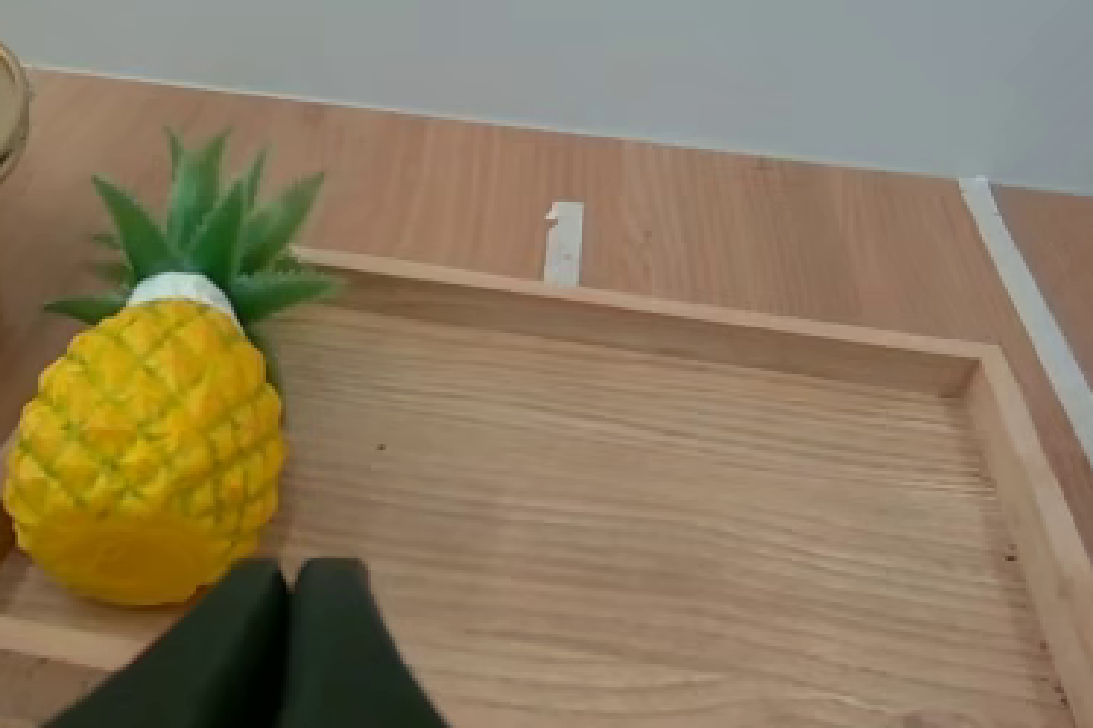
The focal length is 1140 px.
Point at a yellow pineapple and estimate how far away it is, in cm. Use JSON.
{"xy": [147, 451], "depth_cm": 22.5}
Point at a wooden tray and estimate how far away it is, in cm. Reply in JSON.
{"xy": [740, 580], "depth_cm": 27.6}
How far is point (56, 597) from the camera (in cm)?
26.0
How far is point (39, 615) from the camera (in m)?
0.26
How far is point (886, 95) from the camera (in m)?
0.45
